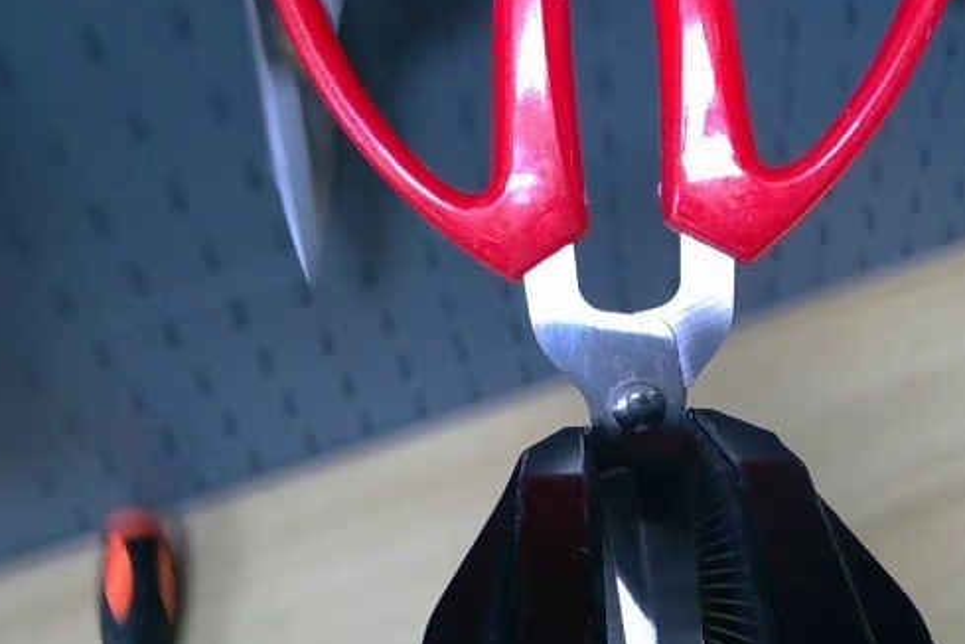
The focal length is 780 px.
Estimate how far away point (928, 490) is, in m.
0.28
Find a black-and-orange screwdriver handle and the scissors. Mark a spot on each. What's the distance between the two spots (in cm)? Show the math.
Black-and-orange screwdriver handle: at (141, 603), depth ≈ 27.1 cm
Scissors: at (658, 538), depth ≈ 10.0 cm
Difference across the image ≈ 17.2 cm
Depth difference = 27.1 − 10.0 = 17.1 cm
Total distance = √(difference across the image² + depth difference²) = √(17.2² + 17.1²) = 24.3 cm
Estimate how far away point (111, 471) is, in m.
0.32
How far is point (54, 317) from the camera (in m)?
0.27
